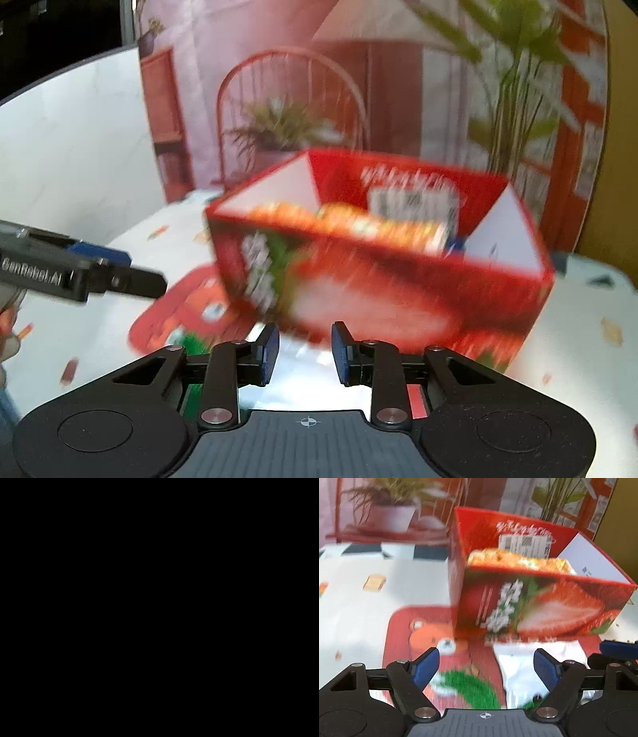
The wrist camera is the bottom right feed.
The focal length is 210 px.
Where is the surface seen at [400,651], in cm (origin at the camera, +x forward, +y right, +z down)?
(27.2, -10.9, 6.1)

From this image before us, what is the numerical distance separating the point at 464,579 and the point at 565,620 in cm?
18.1

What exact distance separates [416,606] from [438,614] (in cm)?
4.2

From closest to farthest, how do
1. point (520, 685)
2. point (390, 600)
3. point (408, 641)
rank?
point (520, 685), point (408, 641), point (390, 600)

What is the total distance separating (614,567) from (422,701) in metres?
0.411

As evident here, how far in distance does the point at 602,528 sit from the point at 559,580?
60.5 cm

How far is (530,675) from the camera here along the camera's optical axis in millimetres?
265

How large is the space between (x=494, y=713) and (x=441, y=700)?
19.5cm

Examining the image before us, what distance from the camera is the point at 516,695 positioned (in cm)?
24.2

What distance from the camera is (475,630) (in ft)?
0.968

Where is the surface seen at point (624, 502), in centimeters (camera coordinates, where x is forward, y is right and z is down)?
(54.2, 53.2, -38.3)

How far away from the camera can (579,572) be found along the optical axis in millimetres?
413

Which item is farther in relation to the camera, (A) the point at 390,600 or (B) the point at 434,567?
(B) the point at 434,567

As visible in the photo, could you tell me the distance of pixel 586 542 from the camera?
0.417m

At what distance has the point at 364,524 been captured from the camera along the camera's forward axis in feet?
1.796

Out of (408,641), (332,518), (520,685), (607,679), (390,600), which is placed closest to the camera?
(607,679)

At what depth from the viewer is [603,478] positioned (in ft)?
1.677

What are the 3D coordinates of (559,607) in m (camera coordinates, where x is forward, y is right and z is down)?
(0.286, 0.118, 0.001)

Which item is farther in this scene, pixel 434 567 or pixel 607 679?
pixel 434 567

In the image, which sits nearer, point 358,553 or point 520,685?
point 520,685

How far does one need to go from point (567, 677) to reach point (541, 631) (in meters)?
0.247

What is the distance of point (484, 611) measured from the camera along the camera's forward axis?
271mm

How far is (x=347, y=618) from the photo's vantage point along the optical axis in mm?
289
